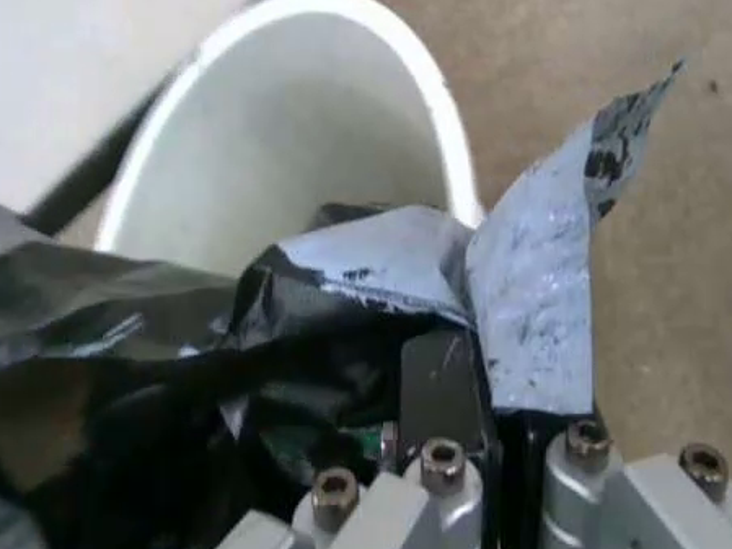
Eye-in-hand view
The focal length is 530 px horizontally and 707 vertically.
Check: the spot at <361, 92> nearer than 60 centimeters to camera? Yes.
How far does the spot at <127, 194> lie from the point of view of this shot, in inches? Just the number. 13.8
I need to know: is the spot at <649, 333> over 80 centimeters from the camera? No.
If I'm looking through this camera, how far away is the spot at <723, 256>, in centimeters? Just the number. 39.2
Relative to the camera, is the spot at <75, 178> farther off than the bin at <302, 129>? Yes.
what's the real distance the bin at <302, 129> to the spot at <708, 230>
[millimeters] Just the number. 323
